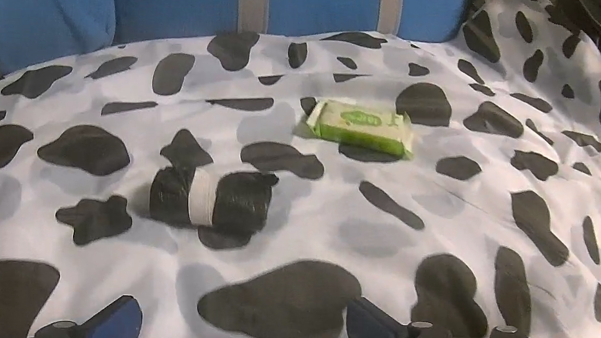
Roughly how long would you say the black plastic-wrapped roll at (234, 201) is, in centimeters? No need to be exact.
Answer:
about 9 cm
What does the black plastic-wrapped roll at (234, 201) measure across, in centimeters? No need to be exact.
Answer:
about 4 cm
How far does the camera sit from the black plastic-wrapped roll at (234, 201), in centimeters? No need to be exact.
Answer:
about 27 cm
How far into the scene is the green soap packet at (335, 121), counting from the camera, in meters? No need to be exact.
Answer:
about 0.37 m
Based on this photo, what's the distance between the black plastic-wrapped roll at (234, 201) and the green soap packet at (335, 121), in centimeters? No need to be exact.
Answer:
about 16 cm
